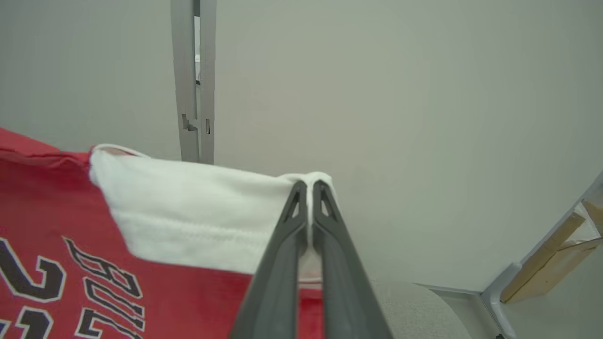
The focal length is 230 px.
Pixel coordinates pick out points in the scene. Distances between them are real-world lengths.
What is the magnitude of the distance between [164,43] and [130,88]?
13.1 centimetres

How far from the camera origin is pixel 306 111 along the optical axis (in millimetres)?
507

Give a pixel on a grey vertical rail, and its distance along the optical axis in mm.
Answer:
[192, 79], 482 mm

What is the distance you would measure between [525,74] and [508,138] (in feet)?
0.472

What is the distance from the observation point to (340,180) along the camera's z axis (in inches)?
23.17

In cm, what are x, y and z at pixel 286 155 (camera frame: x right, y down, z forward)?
(-3.4, -3.0, 55.9)

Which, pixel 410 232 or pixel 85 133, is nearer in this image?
pixel 85 133

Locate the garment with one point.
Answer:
[189,207]

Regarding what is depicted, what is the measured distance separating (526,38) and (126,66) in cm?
80.5

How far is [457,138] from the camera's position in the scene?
53.1cm

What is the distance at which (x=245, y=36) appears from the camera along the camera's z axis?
0.441 meters

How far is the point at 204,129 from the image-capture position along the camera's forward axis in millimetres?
534

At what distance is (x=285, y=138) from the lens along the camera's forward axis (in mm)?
537

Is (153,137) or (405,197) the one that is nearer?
(153,137)

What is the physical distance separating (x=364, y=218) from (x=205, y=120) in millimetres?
481

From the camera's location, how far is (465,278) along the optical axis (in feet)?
2.504

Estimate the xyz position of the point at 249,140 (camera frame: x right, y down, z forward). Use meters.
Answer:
(-0.119, -0.064, 0.543)

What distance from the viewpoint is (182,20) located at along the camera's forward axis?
0.431 metres

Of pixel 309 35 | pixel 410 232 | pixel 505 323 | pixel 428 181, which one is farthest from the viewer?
pixel 505 323
